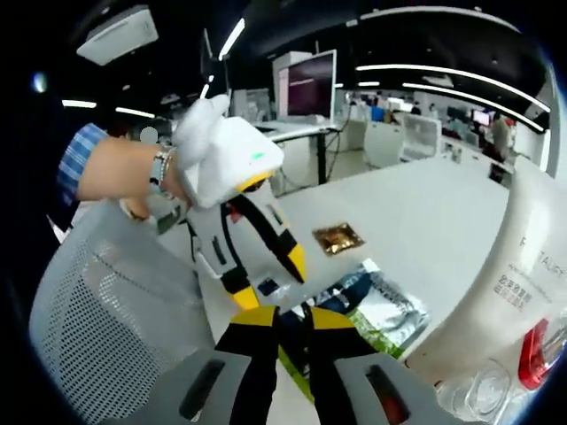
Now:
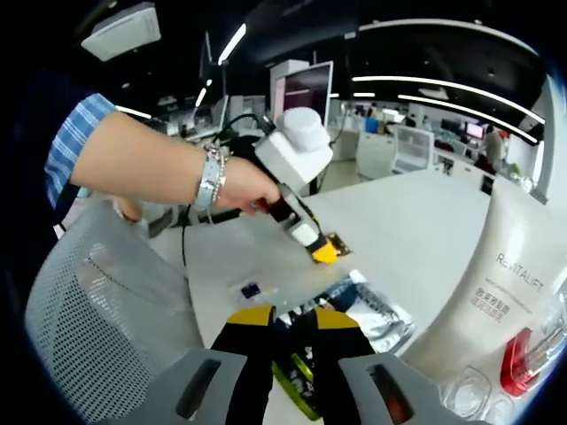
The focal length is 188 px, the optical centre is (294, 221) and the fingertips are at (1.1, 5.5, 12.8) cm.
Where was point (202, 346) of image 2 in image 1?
[213, 340]
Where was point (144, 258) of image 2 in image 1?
[154, 254]
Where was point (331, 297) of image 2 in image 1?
[345, 287]
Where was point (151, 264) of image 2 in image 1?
[160, 260]
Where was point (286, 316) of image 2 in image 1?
[299, 308]
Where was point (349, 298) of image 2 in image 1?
[363, 288]
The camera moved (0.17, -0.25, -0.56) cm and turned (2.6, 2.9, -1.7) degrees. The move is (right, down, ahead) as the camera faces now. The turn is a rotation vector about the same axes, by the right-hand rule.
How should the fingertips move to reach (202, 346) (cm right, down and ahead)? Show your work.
Same point in image 1: (213, 340)
Lens distortion: too large to triangulate
Estimated depth ≈ 15.4 cm
Right of the camera ≈ -10.1 cm
Down from the camera ≈ 13.7 cm
Offset = (right, down, depth) − fingertips = (-10.1, 13.7, 15.4) − (1.1, 5.5, 12.8) = (-11.2, 8.2, 2.6) cm
Between the fingers? no
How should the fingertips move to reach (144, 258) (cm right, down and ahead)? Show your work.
Same point in image 1: (154, 254)
Lens distortion: too large to triangulate
Estimated depth ≈ 18.6 cm
Right of the camera ≈ -19.7 cm
Down from the camera ≈ 4.8 cm
Offset = (right, down, depth) − fingertips = (-19.7, 4.8, 18.6) − (1.1, 5.5, 12.8) = (-20.8, -0.7, 5.8) cm
Between the fingers? no
